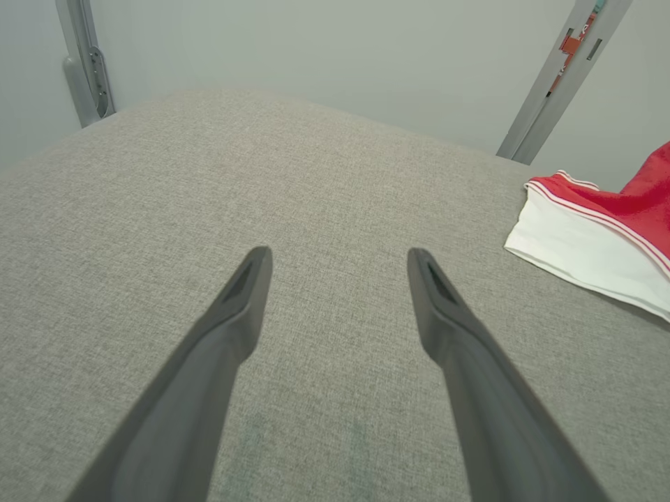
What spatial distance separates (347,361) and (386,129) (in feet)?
1.044

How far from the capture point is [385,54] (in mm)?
647

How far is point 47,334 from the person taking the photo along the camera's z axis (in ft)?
0.551

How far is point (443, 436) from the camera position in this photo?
0.167 metres

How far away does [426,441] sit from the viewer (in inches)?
6.49

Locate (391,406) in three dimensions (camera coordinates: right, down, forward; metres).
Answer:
(0.028, 0.078, 0.173)

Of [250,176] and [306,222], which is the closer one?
[306,222]

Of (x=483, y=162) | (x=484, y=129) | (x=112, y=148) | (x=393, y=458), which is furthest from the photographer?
(x=484, y=129)

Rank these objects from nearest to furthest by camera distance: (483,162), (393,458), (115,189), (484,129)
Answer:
(393,458), (115,189), (483,162), (484,129)

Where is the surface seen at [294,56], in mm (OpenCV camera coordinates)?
(-84, -409, 690)

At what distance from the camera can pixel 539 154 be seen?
0.694 meters

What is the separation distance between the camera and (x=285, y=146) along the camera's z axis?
32.5cm

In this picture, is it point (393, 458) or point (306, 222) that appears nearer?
point (393, 458)

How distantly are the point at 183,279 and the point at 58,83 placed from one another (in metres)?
0.791

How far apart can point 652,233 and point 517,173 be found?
13.6 cm

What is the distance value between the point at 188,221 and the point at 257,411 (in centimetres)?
13.7

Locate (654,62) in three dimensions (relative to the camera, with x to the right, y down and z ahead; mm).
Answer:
(545, -322, 547)

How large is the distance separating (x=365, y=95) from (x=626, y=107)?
1.592 feet

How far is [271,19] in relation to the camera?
0.657m

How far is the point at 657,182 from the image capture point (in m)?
0.330

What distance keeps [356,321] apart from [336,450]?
0.220 ft

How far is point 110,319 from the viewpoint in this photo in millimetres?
178
